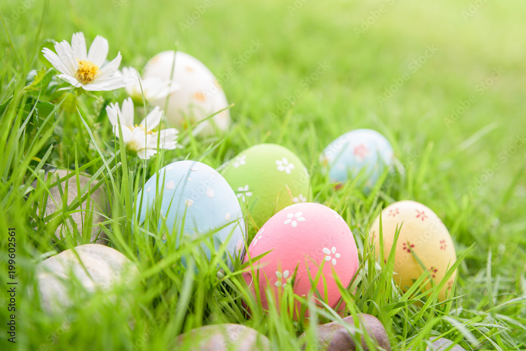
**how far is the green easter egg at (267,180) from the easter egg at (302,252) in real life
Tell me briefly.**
About 1.9 inches, straight-line.

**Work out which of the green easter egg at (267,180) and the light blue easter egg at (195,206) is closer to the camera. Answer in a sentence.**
It looks like the light blue easter egg is nearer.

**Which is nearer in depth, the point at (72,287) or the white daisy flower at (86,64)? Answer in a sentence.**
The point at (72,287) is nearer.

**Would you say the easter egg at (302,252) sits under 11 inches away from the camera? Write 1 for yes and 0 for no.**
1

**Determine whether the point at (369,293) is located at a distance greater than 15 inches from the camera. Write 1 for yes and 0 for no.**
0

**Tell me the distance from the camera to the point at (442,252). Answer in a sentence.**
The camera is 9.1 inches from the point at (442,252).

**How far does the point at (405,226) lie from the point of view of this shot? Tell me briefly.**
Somewhere near 9.2 inches.

